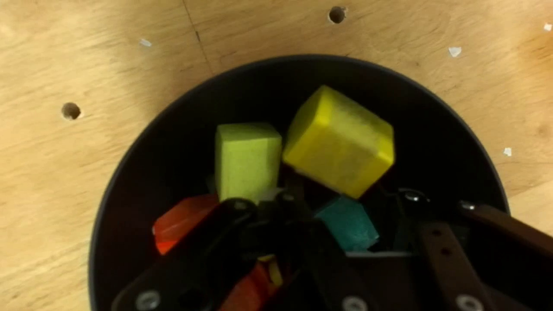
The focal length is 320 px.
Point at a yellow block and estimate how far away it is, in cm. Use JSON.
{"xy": [341, 140], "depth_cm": 13.4}
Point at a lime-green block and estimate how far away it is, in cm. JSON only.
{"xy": [249, 162], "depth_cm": 14.6}
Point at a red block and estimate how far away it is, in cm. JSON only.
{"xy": [185, 220], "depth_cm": 15.1}
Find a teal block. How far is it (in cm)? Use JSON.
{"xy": [347, 224], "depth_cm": 16.0}
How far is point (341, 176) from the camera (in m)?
0.14
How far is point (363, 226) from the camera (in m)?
0.16
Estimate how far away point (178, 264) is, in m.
0.09
